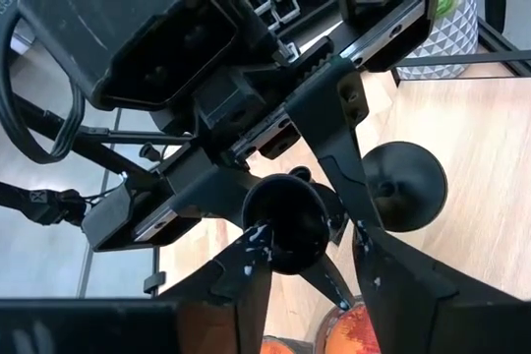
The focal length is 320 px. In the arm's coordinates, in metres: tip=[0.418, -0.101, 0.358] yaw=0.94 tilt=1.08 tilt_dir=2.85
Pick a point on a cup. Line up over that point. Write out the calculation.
Cup: at (283, 221)
Spot straight below the gripper: (427, 331)
Error right in the picture ~ -0.007 m
Error up in the picture ~ 0.004 m
Picture right, in the arm's axes = (cos(yaw), sin(yaw)) = (cos(0.94), sin(0.94)) = (0.590, 0.808)
Picture up, in the arm's axes = (-sin(yaw), cos(yaw)) = (-0.808, 0.590)
Move = error right * picture right + error up * picture up = -0.007 * (0.590, 0.808) + 0.004 * (-0.808, 0.590) = (-0.007, -0.003) m
New position = tip + move = (0.418, -0.101) + (-0.007, -0.003) = (0.411, -0.104) m
Distance to move = sqrt((-0.007)**2 + (-0.003)**2) = 0.008 m
Lined up before moving (within 0.02 m)? 0.008 < 0.02, so yes
